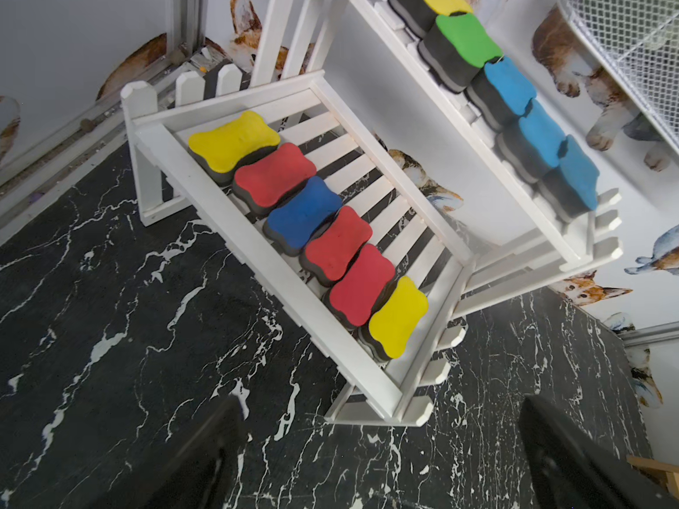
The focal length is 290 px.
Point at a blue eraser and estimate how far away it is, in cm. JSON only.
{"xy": [294, 220], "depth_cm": 23.8}
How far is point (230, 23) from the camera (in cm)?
45.6
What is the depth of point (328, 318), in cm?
22.9
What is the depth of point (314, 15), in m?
0.272
